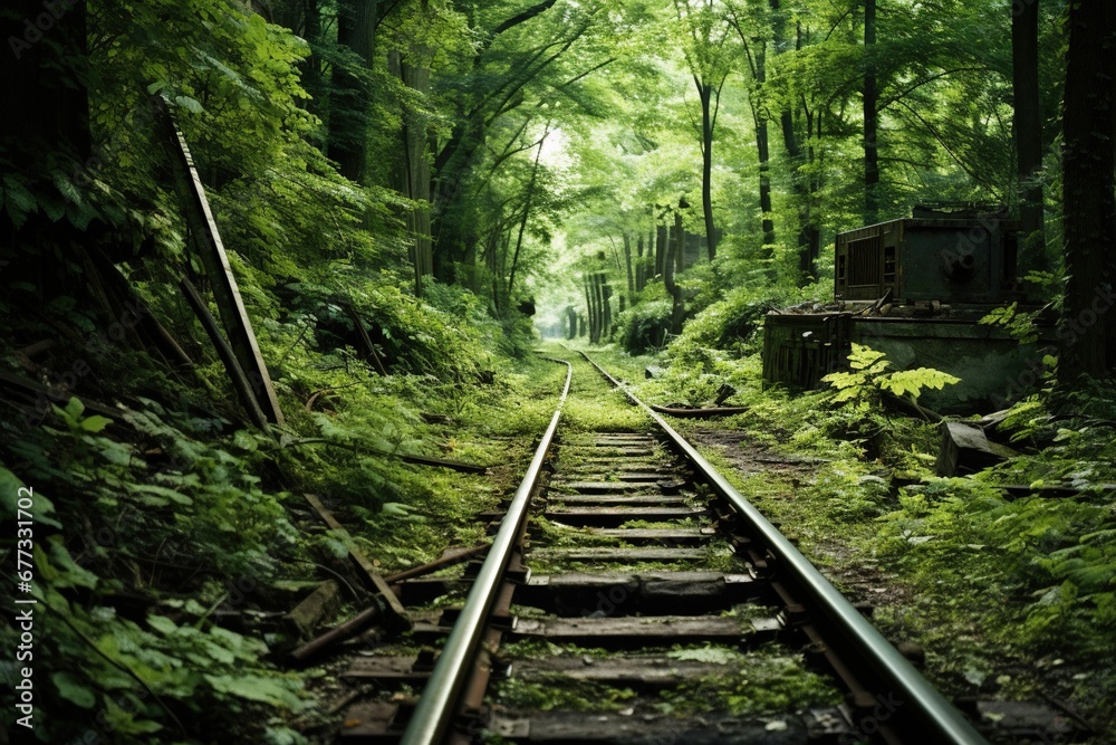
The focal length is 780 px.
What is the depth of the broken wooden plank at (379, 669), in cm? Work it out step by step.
Endpoints: (340, 671), (430, 670)
Real span ≈ 36.1 cm
Span in pixels = sqrt((430 - 340)^2 + (671 - 670)^2) = 90 px
Distance from the camera = focal length * real span / span in pixels = 780 * 36.1 / 90 = 312.9 cm
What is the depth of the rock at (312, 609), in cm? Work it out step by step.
Endpoints: (289, 629), (338, 585)
Real span ≈ 30.3 cm
Span in pixels = sqrt((338 - 289)^2 + (629 - 585)^2) = 66 px
Distance from the camera = focal length * real span / span in pixels = 780 * 30.3 / 66 = 358.1 cm
